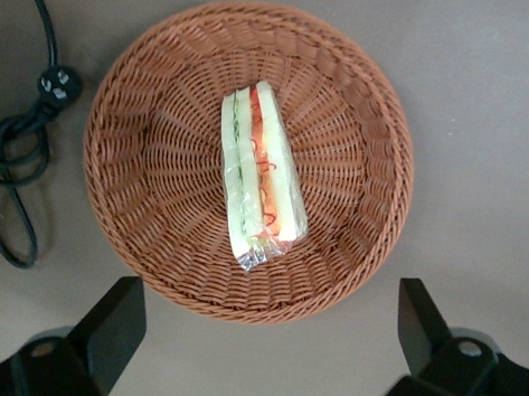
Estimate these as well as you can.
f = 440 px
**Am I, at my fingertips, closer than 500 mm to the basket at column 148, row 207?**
yes

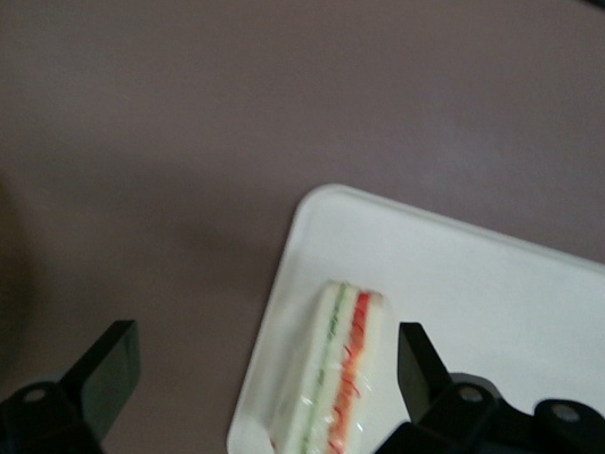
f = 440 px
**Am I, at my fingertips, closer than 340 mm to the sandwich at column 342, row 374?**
yes

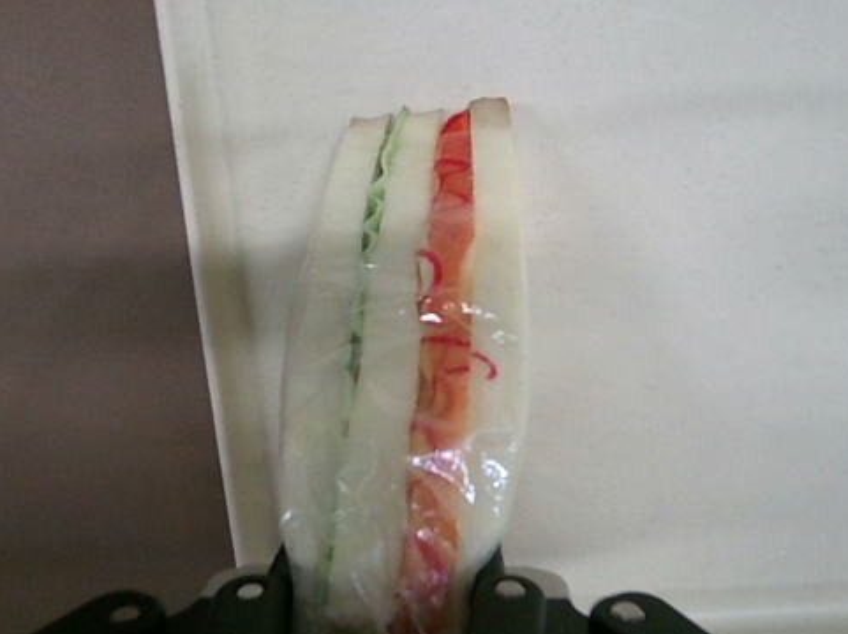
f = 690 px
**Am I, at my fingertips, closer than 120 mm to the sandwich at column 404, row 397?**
yes

